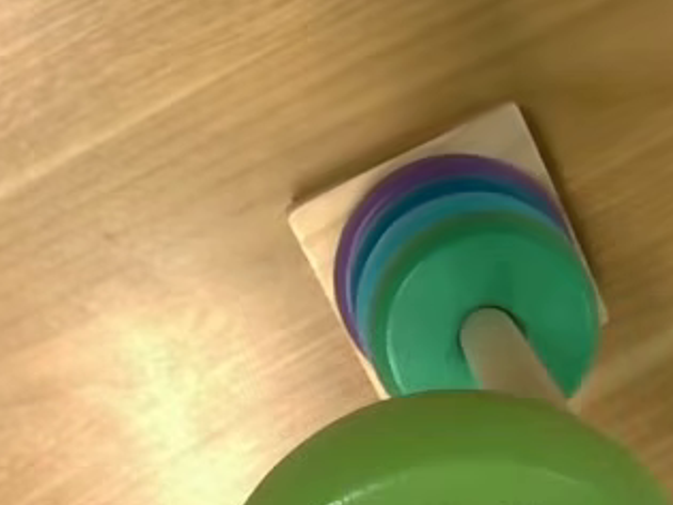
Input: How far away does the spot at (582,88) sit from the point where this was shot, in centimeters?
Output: 29 centimeters, roughly.
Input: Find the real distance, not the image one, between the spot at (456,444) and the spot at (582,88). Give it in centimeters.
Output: About 23 centimeters.
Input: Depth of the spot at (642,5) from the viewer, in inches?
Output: The spot at (642,5) sits about 11 inches away.
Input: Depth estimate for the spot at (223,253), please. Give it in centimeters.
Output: It's 30 centimeters away.
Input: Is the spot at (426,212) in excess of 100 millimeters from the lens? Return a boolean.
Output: true
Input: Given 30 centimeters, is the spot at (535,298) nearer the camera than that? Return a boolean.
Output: true
